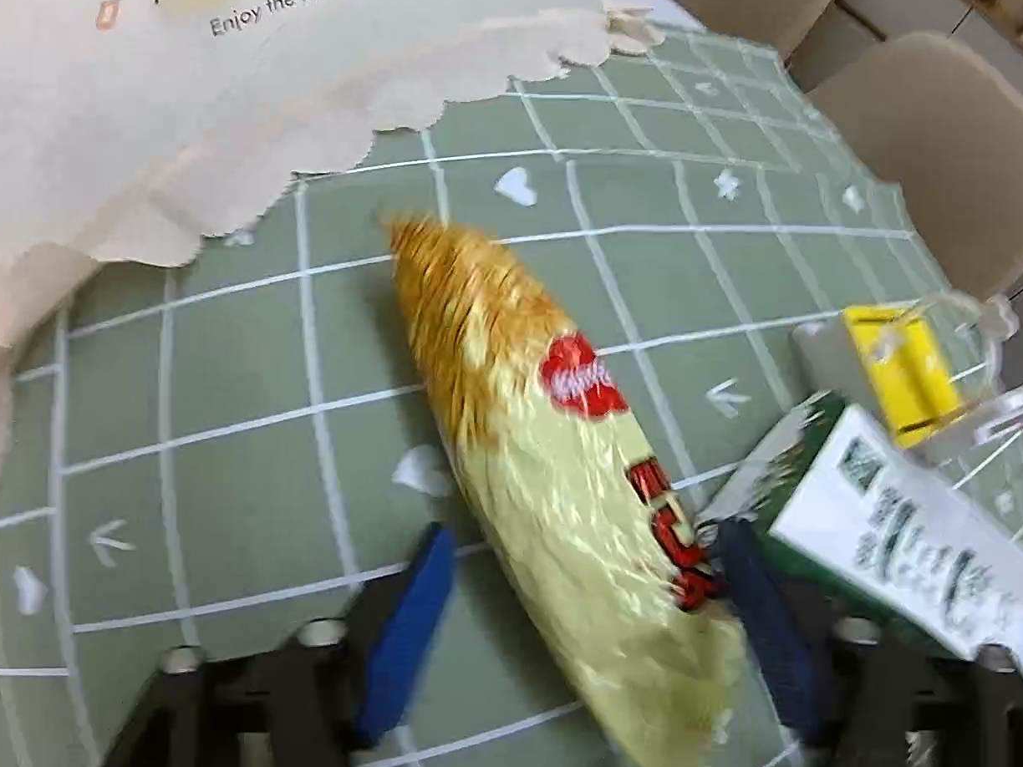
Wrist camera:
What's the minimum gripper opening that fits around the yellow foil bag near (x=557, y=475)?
4.3 centimeters
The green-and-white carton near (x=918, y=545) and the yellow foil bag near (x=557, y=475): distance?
10.3 centimeters
